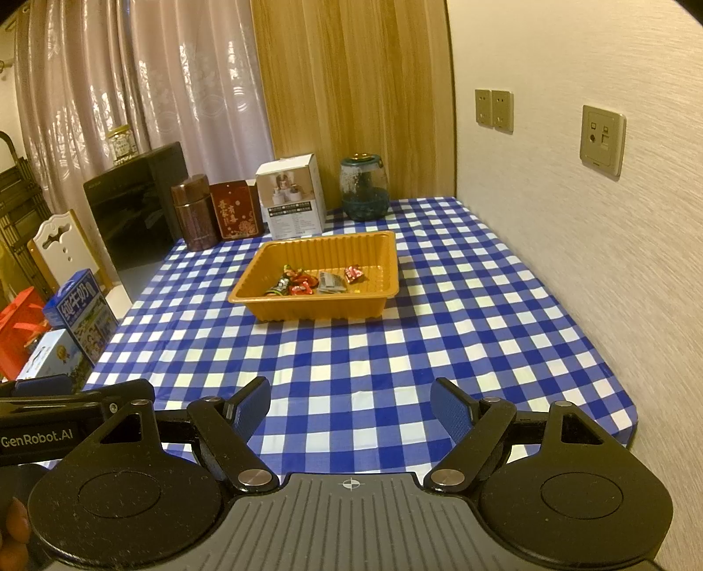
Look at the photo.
- true distance point (409,83) to the wall at (593,264): 658 mm
- measured distance point (288,344) to point (251,52): 1541 mm
- larger camera distance point (439,342) or point (409,83): point (409,83)
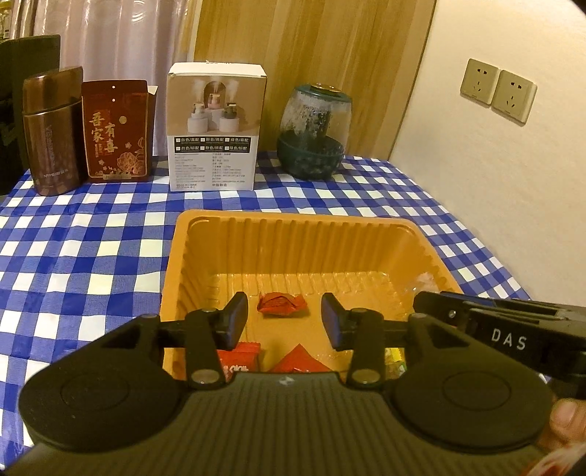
- true distance the white product box at (216,128) to the red wrapped candy at (280,304): 252 mm
- measured distance the orange plastic tray at (293,216) to point (219,219): 75 mm
- larger camera distance the white product box at (216,128) or the orange plastic tray at (293,216): the white product box
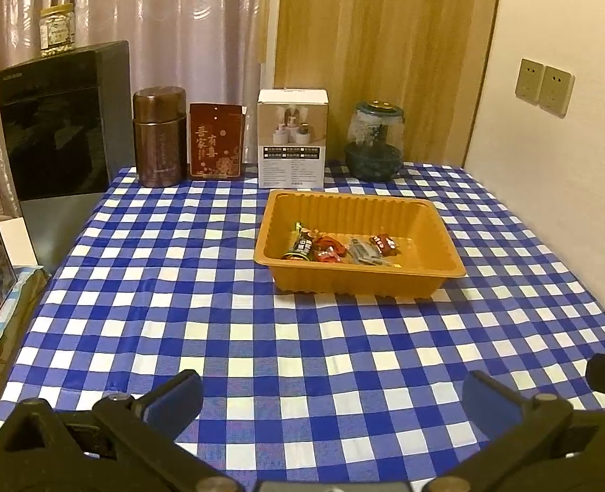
- true distance point (593,187) to the white carton at (293,139): 566 mm
- measured distance point (80,450) to the red box at (215,139): 764 mm
- larger camera distance the white carton at (293,139) or point (80,450): the white carton at (293,139)
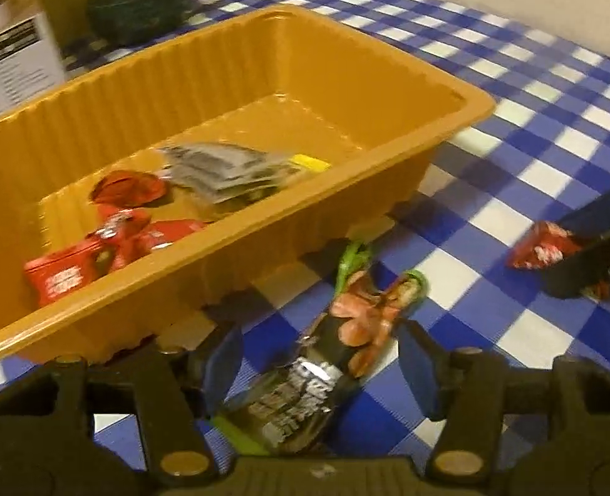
- true distance point (561,74) to the red candy at (538,249): 248 mm
- measured distance point (335,7) to point (174,120): 291 mm
- larger camera distance point (174,120) or the red candy at (538,249): point (174,120)
